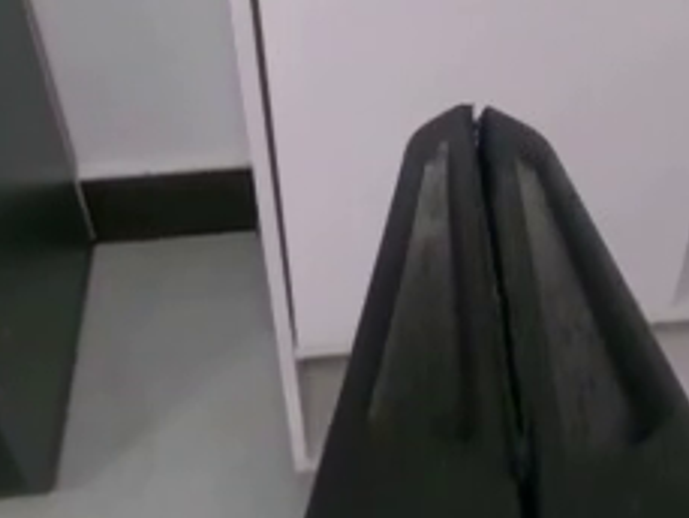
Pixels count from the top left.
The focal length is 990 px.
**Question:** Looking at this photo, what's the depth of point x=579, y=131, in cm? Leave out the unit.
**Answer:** 54.1

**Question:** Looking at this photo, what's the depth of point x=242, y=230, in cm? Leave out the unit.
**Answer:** 93.9

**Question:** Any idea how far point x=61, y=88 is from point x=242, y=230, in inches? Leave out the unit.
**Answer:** 8.4

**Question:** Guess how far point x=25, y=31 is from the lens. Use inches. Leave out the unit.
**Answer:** 29.6

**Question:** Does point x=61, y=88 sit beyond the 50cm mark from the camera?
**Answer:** yep

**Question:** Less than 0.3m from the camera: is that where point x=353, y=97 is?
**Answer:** nope

